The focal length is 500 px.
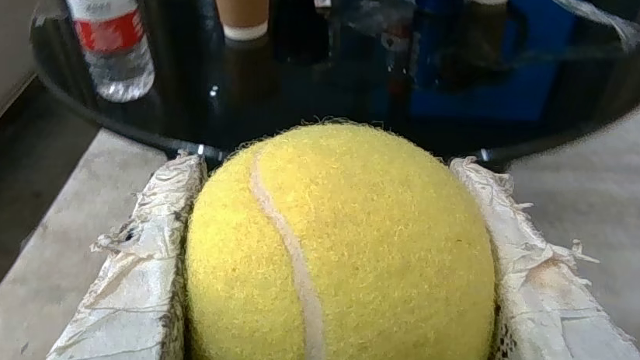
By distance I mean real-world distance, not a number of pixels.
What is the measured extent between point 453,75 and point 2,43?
3.118 feet

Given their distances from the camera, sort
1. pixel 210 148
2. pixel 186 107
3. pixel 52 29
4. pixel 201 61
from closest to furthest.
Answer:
pixel 210 148, pixel 186 107, pixel 201 61, pixel 52 29

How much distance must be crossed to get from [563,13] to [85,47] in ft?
2.008

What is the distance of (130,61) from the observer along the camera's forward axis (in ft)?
1.725

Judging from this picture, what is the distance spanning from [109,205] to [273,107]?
0.649 metres

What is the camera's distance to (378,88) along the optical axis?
571mm

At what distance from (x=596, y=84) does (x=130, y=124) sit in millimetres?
512

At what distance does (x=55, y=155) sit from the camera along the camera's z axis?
45.63 inches

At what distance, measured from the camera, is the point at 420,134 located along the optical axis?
505mm

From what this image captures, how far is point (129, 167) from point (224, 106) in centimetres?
68.3

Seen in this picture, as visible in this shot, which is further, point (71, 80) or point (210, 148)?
point (71, 80)

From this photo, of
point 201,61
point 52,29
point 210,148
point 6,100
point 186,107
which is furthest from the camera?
point 6,100

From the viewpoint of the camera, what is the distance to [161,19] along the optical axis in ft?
2.325

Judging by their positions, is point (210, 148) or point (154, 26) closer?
point (210, 148)

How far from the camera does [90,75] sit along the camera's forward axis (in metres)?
0.592

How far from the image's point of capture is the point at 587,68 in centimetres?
60.5

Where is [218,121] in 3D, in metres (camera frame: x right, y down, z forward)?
(-0.108, -0.060, 0.519)

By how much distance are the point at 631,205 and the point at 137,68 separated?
98.1cm

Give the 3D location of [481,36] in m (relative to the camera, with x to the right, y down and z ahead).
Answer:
(0.204, -0.183, 0.663)

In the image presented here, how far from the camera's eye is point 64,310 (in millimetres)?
837

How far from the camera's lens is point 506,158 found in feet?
1.582

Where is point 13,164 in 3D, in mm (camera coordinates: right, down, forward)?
(-731, -37, 1133)

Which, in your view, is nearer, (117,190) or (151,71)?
(151,71)
